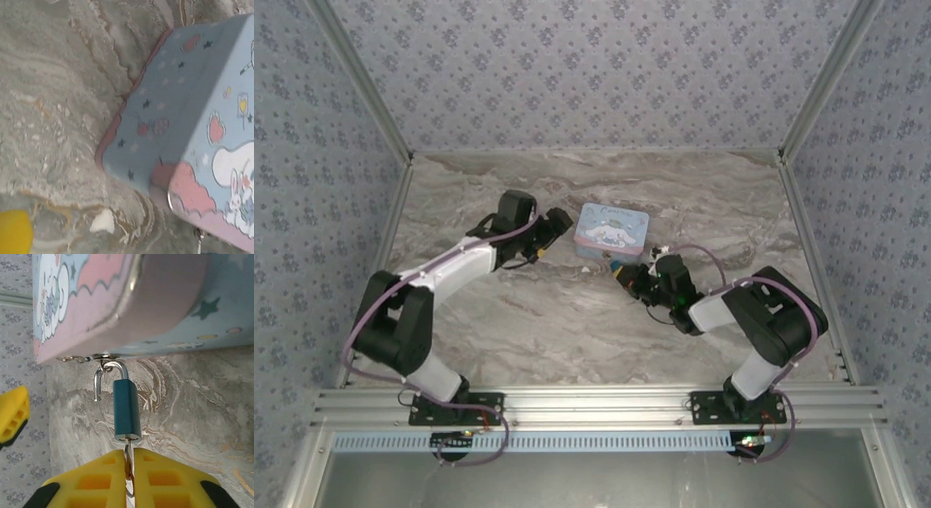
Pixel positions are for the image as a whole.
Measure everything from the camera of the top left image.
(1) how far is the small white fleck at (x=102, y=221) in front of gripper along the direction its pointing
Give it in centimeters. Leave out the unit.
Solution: 8.7
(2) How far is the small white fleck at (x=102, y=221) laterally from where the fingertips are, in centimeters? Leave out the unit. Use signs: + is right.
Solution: -4.1
